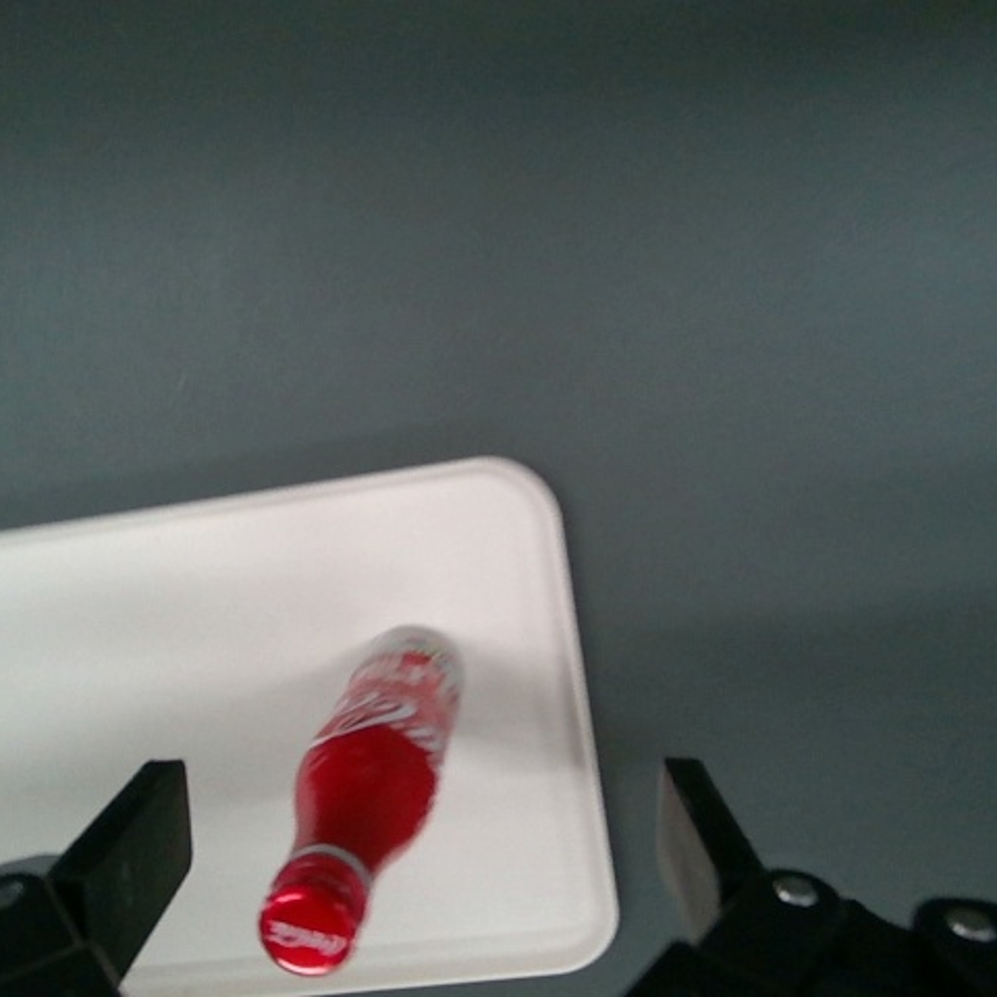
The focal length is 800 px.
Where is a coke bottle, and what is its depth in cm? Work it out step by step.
Location: (364, 800)
Opposite edges: (295, 780), (425, 823)
Apparent size = √((425 - 295)² + (823 - 780)²) = 137 px
Physical size ≈ 4.3 cm
Distance from the camera = focal length × physical size / apparent size = 800 × 4.3 / 137 = 25.1 cm
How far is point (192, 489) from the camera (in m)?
0.364
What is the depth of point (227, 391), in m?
0.356
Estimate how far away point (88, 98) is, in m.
0.338
